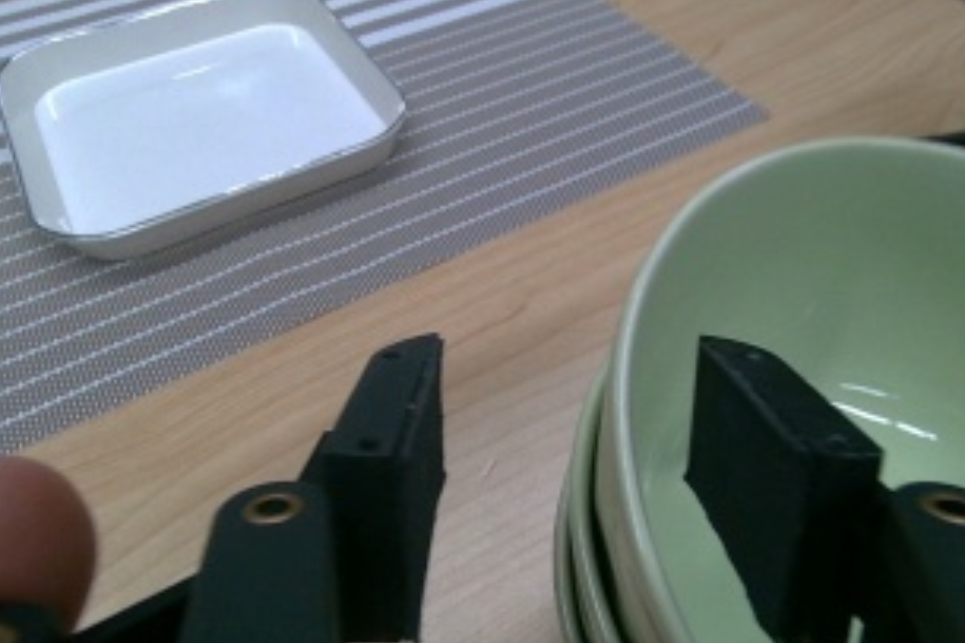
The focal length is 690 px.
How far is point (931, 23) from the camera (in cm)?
37.6
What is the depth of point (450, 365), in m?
0.232
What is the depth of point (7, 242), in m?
0.262
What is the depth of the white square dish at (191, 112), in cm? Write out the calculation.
True size ≈ 14.9 cm
Edge pixels: (17, 173), (365, 57)
Size in the image = √((365 − 17)² + (173 − 57)²) = 367 px
Depth = focal length × true size ÷ size in the image = 690 × 14.9 ÷ 367 = 28.0 cm
